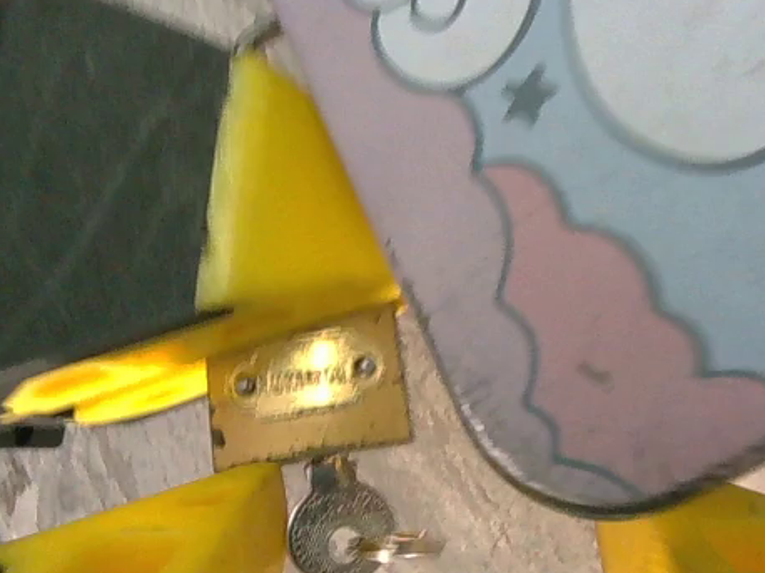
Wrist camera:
Question: From the camera's view, is the silvery key at (x=338, y=528) positioned to the right of the gripper?
Answer: no

Question: Would the gripper's fingertips need to travel more than 2 inches in a straight line to reach the brass padlock at (x=309, y=386)?
Answer: no

Question: To bring the brass padlock at (x=309, y=386) over to the silvery key at (x=338, y=528), does the robot need to move it down or up in the image?
Answer: down

